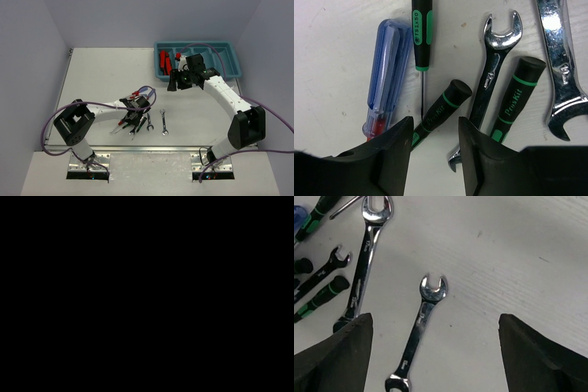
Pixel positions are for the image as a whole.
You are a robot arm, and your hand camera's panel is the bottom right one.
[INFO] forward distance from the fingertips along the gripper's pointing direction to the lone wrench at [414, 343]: 0.088 m
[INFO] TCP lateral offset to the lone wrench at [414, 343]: left 0.023 m
